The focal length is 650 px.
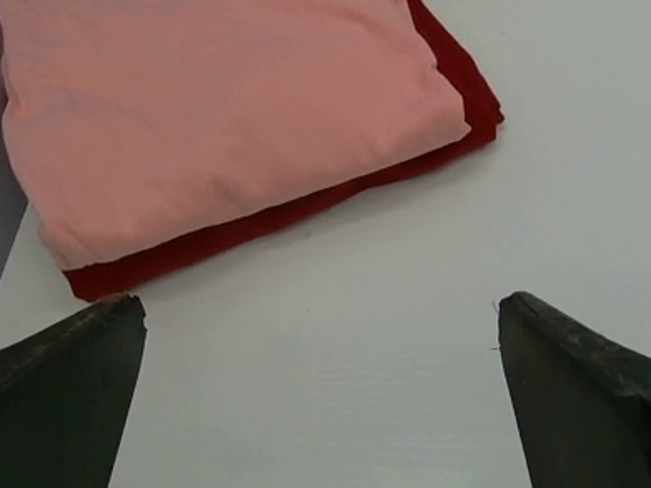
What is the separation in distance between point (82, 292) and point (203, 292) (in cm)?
6.2

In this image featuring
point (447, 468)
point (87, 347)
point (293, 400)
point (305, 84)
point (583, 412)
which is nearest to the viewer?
point (583, 412)

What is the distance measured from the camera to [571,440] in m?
0.104

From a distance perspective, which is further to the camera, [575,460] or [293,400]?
[293,400]

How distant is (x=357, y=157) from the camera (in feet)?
1.063

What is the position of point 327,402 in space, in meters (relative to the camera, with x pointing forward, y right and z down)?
(0.306, 0.001, 0.074)

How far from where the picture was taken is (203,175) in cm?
31.3

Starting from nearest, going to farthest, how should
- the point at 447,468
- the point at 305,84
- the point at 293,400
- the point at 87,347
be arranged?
1. the point at 87,347
2. the point at 447,468
3. the point at 293,400
4. the point at 305,84

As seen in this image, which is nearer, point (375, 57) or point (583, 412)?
point (583, 412)

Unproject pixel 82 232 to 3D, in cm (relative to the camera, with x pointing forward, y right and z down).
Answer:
(30.6, -11.3, -0.6)

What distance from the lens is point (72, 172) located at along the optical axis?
32.0 centimetres

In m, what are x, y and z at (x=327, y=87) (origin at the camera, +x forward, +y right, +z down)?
(0.333, 0.001, -0.080)

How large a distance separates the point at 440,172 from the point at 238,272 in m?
0.124

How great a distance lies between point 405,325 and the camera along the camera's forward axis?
1.048 ft

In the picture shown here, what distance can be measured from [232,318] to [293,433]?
0.229 feet

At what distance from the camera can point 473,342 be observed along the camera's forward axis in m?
0.308

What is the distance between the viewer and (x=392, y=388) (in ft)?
0.997

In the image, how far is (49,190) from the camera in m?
0.313

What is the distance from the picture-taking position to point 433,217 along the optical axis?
0.349m

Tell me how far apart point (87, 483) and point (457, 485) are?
0.632ft

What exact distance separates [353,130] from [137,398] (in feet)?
0.560

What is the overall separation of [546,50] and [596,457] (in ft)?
1.157

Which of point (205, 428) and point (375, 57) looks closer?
point (205, 428)
